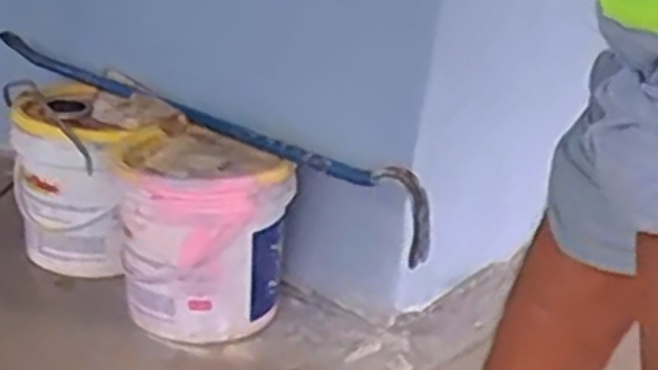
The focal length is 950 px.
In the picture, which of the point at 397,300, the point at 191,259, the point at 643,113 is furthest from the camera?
the point at 397,300

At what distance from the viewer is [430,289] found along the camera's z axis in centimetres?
113.1

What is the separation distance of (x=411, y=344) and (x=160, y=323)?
10.96 inches

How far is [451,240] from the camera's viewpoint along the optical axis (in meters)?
1.11

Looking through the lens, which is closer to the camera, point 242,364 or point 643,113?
point 643,113

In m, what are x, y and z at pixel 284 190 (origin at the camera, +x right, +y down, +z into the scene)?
(-0.048, 0.006, 1.019)

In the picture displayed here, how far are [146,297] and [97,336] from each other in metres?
0.08

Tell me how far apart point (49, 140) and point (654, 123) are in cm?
89.0

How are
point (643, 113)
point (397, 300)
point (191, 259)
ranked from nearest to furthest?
point (643, 113), point (191, 259), point (397, 300)

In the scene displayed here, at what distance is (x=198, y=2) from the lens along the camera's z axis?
1.19 meters

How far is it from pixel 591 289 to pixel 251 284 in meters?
0.54

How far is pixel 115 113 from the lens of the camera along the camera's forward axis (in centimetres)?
119.0

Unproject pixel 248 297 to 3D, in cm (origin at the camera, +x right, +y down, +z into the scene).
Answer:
(-8.7, 12.1, 102.9)

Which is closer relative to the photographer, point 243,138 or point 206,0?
point 243,138

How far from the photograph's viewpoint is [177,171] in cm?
101.8

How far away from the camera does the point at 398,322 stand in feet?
3.61

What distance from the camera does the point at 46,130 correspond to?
41.41 inches

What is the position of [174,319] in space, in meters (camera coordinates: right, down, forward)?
(-0.165, 0.143, 1.013)

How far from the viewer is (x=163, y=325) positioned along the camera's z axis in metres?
1.02

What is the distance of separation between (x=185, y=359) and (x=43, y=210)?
0.26m

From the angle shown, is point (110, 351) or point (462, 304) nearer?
point (110, 351)

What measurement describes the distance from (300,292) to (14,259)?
36.3cm

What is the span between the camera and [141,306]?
100.6 centimetres
